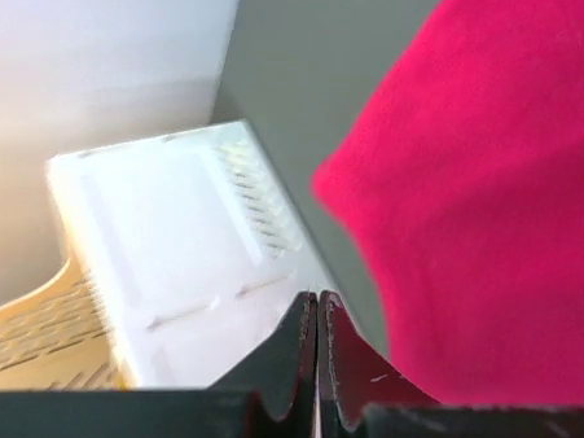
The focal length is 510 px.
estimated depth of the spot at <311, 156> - 20.7 centimeters
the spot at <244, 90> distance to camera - 24.4 centimeters
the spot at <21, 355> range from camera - 35.7 centimeters
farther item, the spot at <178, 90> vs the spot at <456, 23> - The spot at <178, 90>
